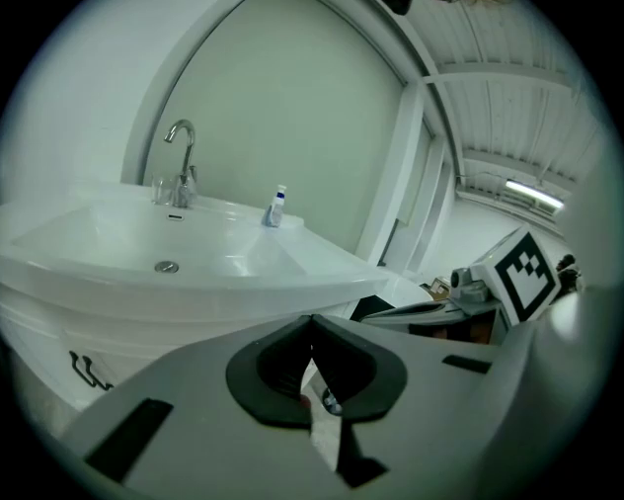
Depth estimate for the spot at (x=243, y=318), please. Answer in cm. It's roughly 15.7 centimetres from the lens.
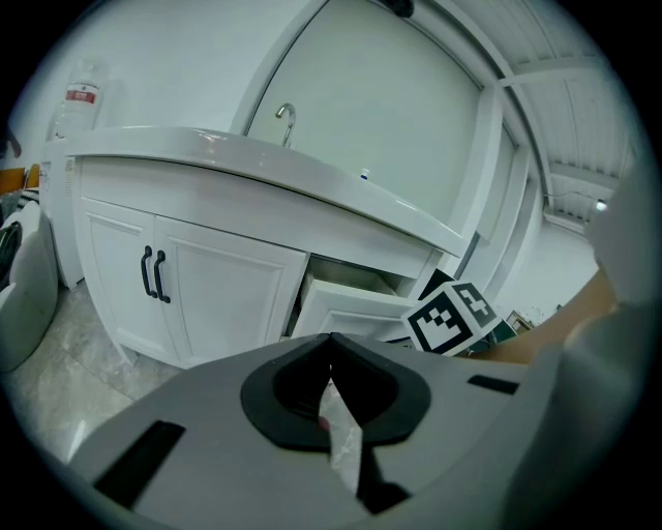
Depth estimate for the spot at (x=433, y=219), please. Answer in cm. It's roughly 26.2 centimetres from the lens.
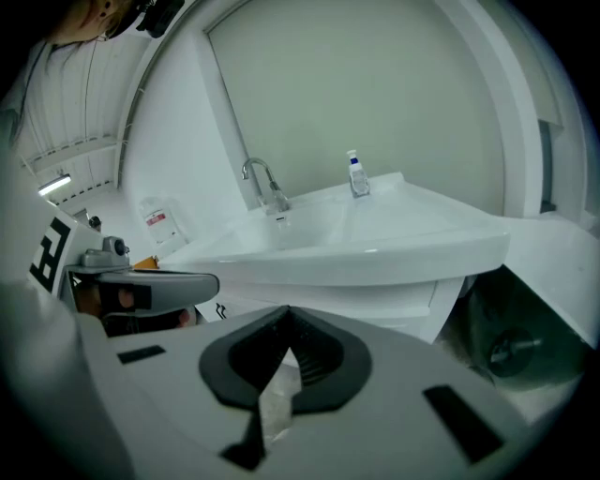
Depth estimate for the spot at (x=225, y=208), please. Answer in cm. It's roughly 86.2 centimetres from the lens.
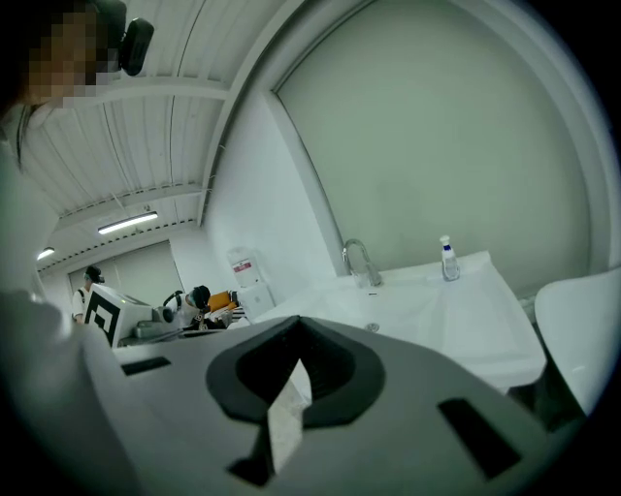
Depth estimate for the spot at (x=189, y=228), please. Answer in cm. It's roughly 340.5 centimetres from the lens.
